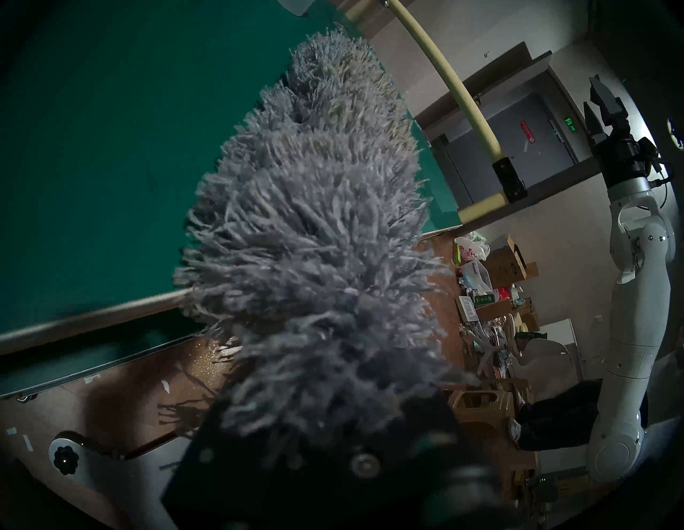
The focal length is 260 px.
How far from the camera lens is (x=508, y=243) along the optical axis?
304.3 cm

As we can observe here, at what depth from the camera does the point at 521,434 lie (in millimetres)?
1198

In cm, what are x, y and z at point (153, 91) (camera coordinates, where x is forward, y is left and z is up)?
(12.2, 10.2, 9.6)

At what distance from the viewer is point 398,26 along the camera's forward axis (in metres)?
1.501

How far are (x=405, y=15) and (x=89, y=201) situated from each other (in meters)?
0.674

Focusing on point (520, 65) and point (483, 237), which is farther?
point (483, 237)

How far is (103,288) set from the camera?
0.082 m

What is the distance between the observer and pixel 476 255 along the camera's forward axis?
3.024 meters

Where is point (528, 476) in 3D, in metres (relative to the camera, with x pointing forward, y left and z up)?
(2.186, -2.103, -2.340)

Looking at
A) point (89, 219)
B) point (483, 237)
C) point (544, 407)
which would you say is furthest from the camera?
point (483, 237)

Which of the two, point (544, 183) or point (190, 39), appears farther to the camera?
point (544, 183)

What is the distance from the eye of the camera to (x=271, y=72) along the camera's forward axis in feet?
0.696

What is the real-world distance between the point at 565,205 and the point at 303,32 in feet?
12.544

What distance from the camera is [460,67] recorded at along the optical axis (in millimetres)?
2554

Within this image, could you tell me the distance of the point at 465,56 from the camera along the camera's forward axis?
93.02 inches

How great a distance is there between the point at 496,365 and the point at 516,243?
5.594 feet

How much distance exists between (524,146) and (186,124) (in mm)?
6331

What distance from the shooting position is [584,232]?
2.721 metres

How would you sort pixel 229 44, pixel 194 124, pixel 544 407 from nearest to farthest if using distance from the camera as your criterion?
pixel 194 124
pixel 229 44
pixel 544 407

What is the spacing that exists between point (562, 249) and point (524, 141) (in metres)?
2.920

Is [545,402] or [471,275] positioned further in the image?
[471,275]

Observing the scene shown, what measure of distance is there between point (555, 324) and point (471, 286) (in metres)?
1.617

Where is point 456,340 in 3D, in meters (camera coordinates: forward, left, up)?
(2.180, -1.041, -0.674)
